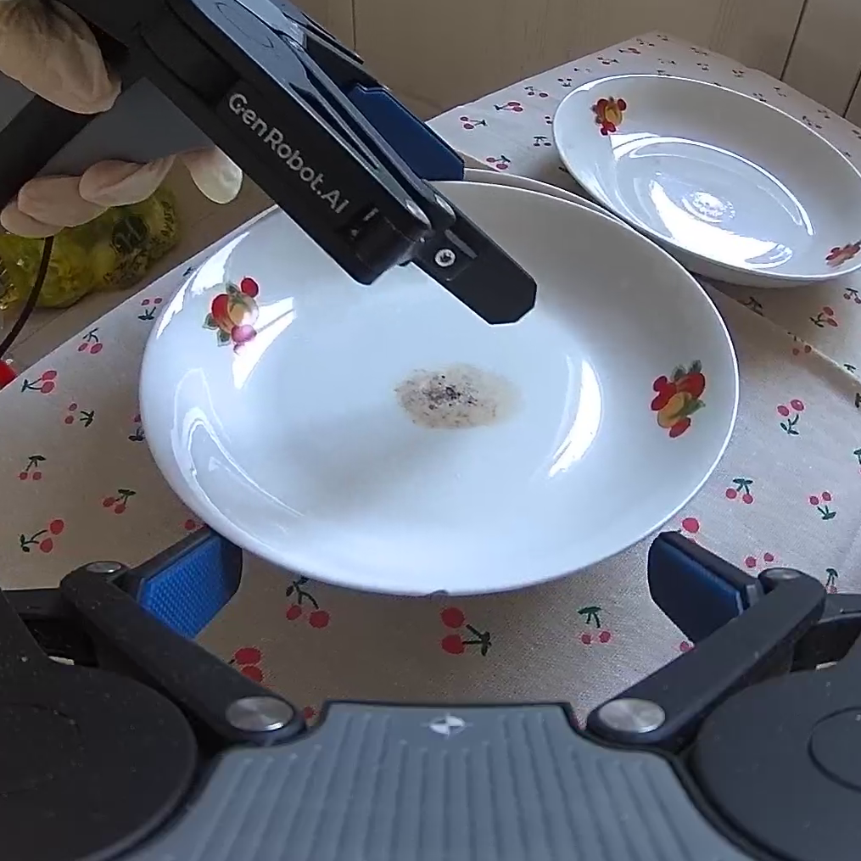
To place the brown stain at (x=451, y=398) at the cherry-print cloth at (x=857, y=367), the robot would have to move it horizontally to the right in the image.
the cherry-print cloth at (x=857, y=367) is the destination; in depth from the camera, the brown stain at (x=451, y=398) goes farther
